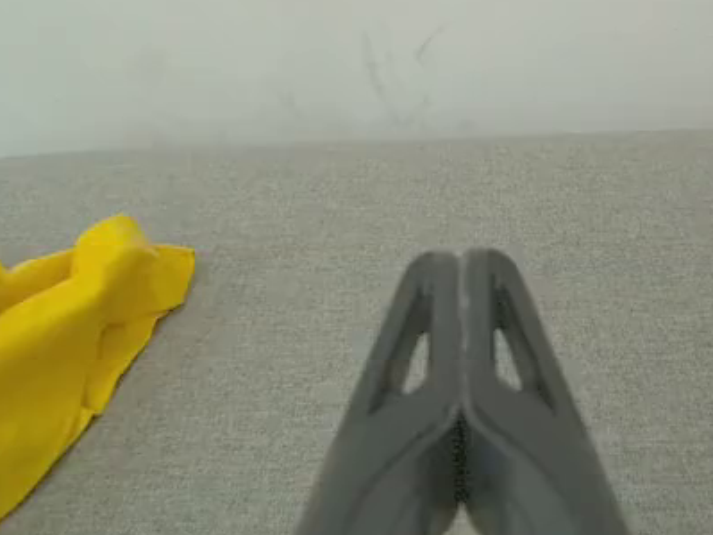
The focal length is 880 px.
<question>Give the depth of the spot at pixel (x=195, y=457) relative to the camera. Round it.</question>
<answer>29 centimetres.</answer>
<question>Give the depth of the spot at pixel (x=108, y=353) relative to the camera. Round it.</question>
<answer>33 centimetres.</answer>
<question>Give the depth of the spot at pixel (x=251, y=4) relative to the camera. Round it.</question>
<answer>55 centimetres.</answer>
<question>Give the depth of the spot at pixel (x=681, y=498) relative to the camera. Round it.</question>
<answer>25 centimetres.</answer>
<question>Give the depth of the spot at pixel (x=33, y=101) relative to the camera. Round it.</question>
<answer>63 centimetres.</answer>
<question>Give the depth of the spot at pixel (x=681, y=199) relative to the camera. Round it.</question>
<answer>37 centimetres.</answer>
